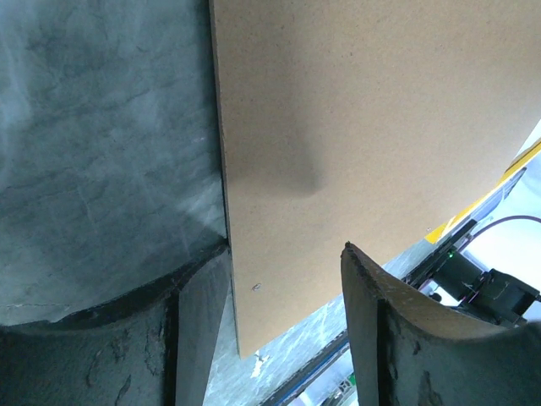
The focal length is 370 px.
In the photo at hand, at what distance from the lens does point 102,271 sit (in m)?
0.116

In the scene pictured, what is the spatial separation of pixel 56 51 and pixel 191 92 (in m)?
0.031

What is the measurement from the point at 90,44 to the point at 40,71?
0.011 meters

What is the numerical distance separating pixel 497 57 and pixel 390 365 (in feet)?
0.637

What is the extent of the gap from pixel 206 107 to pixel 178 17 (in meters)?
0.025

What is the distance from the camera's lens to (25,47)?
0.068 m

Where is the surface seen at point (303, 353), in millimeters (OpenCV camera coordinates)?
(36, 160, 384)

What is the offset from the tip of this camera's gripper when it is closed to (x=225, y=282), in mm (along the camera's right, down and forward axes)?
(-23, 14, 3)

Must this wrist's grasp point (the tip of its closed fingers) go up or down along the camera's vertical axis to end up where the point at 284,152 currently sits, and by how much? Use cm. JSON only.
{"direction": "up", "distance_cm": 3.6}

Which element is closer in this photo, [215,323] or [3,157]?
[3,157]

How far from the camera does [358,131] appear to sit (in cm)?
15.3

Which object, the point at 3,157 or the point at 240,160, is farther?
the point at 240,160

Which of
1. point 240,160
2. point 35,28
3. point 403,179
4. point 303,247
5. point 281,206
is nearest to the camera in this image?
point 35,28

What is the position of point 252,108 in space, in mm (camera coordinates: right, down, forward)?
(-5, -28, 109)

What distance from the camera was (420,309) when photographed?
78 mm

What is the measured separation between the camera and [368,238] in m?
0.253

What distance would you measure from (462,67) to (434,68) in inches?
1.09

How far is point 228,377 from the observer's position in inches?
10.43

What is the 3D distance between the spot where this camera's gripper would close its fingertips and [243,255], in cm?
2.1

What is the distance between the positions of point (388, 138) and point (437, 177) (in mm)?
110

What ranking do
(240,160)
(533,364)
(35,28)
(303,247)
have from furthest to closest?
(303,247), (240,160), (35,28), (533,364)

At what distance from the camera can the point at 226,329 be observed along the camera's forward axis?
0.207m

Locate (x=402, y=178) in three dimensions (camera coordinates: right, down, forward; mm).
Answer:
(81, -15, 219)

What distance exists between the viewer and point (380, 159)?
0.600 feet

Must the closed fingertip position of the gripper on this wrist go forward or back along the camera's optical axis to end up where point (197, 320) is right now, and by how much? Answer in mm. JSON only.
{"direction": "back", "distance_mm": 39}

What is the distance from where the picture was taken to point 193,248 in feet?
0.457

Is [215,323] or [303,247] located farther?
[303,247]
